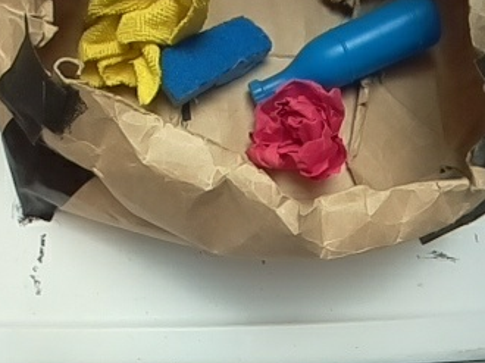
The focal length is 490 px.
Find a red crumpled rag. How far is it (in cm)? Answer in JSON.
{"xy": [297, 128], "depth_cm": 25.3}
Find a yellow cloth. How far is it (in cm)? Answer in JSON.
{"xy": [138, 5], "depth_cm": 25.2}
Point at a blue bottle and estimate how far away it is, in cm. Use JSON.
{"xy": [353, 49], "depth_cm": 26.3}
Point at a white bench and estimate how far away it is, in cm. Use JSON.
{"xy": [235, 297], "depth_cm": 27.5}
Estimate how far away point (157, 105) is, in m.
0.283
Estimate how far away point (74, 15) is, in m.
0.283
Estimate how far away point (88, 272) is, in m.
0.276
